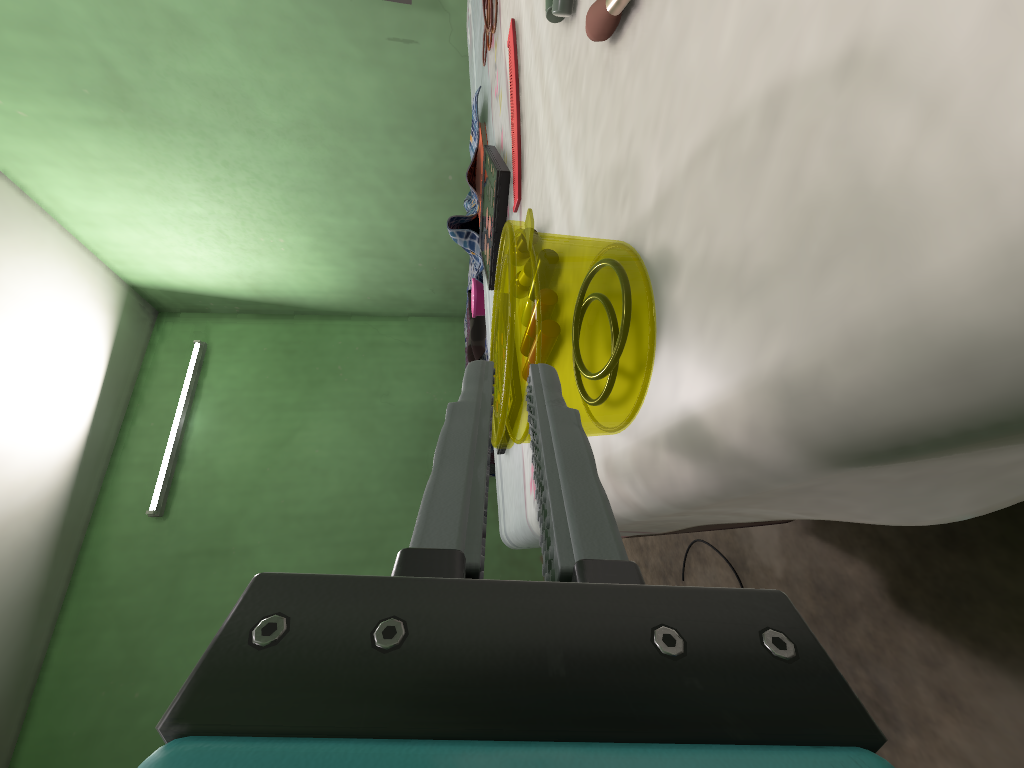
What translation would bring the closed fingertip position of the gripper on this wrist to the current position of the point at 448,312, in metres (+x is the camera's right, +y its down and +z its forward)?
(-0.517, -0.581, 3.076)

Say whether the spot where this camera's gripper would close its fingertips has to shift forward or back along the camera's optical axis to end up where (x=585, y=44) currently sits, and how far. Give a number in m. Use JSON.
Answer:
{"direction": "forward", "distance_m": 0.099}

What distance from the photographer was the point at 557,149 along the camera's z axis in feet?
1.094

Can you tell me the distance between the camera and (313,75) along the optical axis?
1637 millimetres

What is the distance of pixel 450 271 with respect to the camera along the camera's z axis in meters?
2.795

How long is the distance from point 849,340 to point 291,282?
319.3 cm

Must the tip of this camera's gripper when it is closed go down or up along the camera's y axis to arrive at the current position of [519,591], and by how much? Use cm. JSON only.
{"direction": "down", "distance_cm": 3.2}

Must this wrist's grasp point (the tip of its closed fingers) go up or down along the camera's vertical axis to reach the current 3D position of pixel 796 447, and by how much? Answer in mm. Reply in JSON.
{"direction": "down", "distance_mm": 21}

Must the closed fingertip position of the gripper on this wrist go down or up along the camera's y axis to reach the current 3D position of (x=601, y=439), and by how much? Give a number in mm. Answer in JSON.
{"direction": "down", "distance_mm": 36}

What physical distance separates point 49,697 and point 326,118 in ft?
10.406

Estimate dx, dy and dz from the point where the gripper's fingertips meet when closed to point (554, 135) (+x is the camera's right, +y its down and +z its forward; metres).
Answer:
(0.037, -0.211, 0.172)

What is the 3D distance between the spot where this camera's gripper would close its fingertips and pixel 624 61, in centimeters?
18.4

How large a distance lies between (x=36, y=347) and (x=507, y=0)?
288.0 centimetres

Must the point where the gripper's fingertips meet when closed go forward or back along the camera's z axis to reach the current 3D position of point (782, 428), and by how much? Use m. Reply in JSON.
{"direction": "back", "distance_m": 0.046}

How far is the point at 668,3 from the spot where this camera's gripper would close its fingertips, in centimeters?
17.5

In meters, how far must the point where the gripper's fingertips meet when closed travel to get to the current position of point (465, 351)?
2.806

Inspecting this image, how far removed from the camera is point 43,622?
206.9cm

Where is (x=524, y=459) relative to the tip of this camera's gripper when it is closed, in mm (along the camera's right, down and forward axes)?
(16, 94, 317)

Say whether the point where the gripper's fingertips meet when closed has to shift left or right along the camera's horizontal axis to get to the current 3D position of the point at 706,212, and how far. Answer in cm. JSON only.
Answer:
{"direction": "right", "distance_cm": 7.3}

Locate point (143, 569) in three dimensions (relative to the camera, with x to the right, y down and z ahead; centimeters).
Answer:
(-212.0, 106.7, 229.0)
